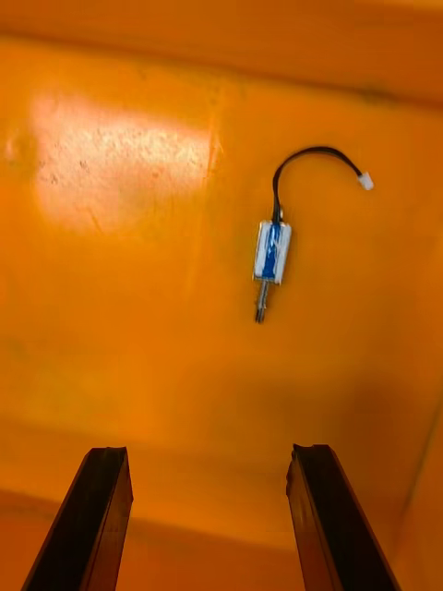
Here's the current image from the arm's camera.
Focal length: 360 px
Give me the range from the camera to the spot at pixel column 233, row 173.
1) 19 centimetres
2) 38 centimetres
1)
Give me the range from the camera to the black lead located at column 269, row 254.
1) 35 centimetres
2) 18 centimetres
2)
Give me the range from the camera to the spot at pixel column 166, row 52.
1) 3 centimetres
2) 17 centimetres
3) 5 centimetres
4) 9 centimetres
2)
